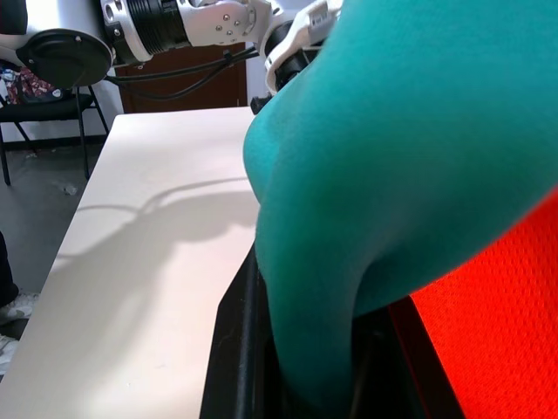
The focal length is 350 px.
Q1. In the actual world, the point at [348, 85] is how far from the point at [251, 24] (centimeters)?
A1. About 30.4 cm, straight-line.

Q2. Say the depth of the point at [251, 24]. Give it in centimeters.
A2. It's about 31.1 cm away.

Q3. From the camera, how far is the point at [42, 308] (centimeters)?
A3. Roughly 28.4 cm.

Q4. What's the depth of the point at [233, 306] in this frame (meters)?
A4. About 0.066 m from the camera.

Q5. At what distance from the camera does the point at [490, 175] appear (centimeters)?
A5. Roughly 5.3 cm from the viewpoint.

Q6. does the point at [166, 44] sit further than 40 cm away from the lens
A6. no

